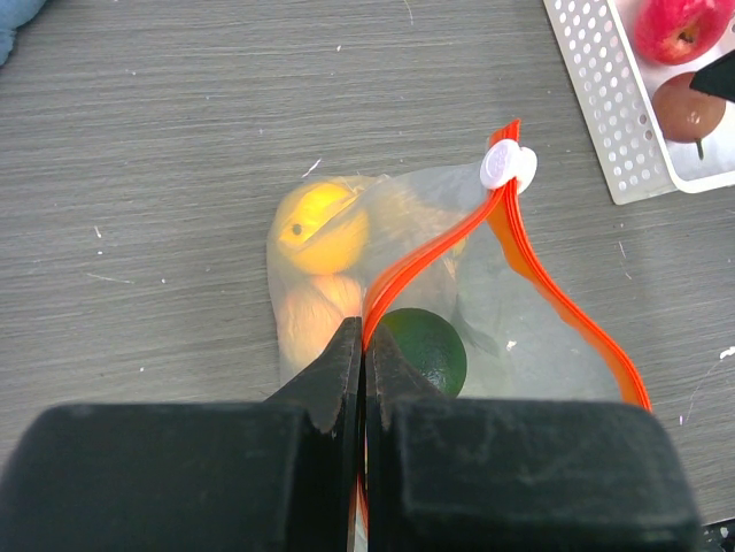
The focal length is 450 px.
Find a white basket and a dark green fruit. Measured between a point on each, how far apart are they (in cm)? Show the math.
White basket: at (644, 167), depth ≈ 39.5 cm
Dark green fruit: at (427, 339), depth ≈ 26.4 cm
Difference across the image ≈ 24.9 cm
Depth difference = 39.5 − 26.4 = 13.1 cm
Distance = √(difference across the image² + depth difference²) = √(24.9² + 13.1²) = 28.1 cm
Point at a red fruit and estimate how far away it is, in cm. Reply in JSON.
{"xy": [674, 29], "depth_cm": 42.0}
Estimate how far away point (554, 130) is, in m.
0.449
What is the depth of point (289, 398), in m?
0.085
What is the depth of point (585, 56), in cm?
43.3
